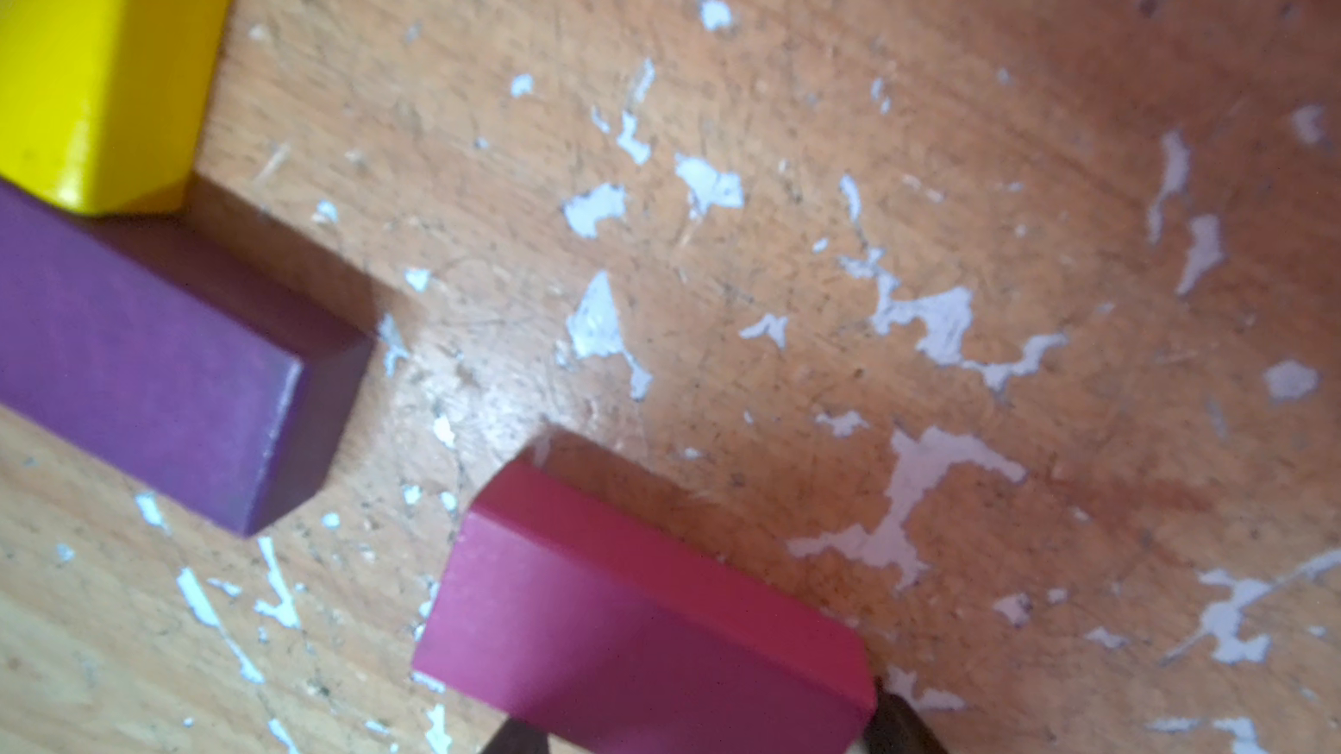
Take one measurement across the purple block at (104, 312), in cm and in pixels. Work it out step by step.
Physical size ≈ 3.1 cm
Edge pixels: (42, 425), (157, 216)
Size in the image = √((157 - 42)² + (425 - 216)²) = 239 px
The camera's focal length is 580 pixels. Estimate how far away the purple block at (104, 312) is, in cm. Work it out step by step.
Distance from the camera = focal length × physical size / size in the image = 580 × 3.1 / 239 = 7.5 cm
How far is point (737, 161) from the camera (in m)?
0.078
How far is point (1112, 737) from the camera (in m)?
0.097
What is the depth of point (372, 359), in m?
0.088
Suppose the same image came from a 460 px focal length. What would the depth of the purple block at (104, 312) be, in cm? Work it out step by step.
Distance from the camera = focal length × physical size / size in the image = 460 × 3.1 / 239 = 6.0 cm
